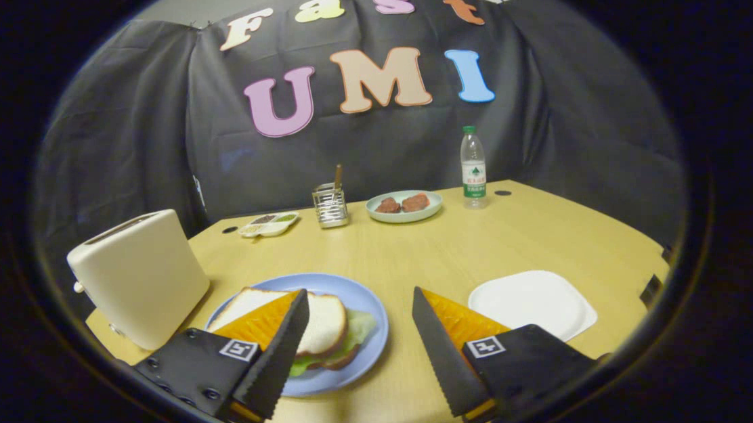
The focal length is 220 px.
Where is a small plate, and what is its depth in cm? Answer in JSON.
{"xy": [384, 216], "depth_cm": 53.2}
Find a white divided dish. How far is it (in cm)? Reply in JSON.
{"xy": [529, 298], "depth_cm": 19.3}
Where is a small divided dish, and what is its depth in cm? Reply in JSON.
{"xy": [267, 225], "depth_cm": 60.9}
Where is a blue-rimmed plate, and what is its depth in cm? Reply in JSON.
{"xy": [346, 287], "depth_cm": 27.8}
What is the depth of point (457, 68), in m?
0.704
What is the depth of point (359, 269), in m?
0.355
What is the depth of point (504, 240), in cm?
35.9
